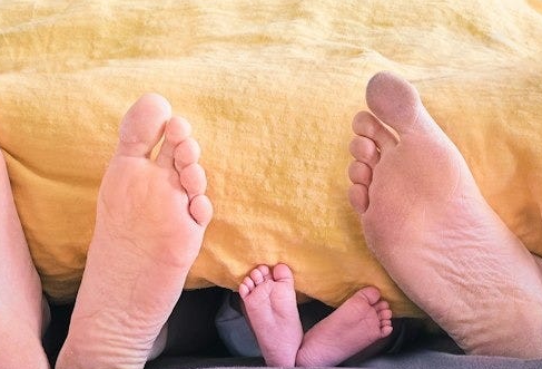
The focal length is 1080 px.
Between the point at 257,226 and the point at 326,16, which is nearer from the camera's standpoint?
the point at 257,226

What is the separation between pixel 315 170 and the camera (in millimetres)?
967

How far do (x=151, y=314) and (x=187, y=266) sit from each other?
0.18 ft

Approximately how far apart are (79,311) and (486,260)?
0.35 m

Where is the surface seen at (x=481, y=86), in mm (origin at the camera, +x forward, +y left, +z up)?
(985, -194, 90)

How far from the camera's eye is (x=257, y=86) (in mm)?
1003

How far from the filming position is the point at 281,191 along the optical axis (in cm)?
97

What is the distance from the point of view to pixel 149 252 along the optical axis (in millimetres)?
913

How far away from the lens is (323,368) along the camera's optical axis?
87 cm

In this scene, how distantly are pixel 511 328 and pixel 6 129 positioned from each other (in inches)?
19.3

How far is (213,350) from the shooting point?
1111 mm

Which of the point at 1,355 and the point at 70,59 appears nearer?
the point at 1,355

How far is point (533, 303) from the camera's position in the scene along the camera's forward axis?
91 cm

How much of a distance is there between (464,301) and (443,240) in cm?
6

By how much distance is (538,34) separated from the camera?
1.23 metres

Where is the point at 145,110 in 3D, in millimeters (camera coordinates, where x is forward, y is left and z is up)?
(899, 103, 61)

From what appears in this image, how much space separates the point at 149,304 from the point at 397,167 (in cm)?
24

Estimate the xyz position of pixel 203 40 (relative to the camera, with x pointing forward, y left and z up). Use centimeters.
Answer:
(119, 7, 16)

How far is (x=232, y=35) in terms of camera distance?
1.18 metres

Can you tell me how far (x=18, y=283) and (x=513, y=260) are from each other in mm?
443

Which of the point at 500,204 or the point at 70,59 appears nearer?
the point at 500,204
